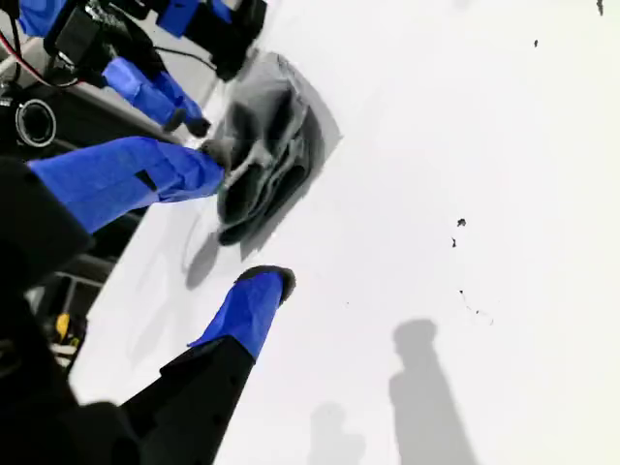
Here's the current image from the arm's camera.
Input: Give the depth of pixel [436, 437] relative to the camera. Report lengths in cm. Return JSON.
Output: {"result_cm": 15.1}
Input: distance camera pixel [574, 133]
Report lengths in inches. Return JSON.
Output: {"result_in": 6.0}
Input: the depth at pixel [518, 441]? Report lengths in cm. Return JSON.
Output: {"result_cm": 12.9}
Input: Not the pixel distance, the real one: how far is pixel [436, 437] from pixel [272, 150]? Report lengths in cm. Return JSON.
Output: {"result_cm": 20.2}
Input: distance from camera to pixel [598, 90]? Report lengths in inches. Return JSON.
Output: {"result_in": 5.9}
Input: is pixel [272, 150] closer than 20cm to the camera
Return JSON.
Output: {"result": false}
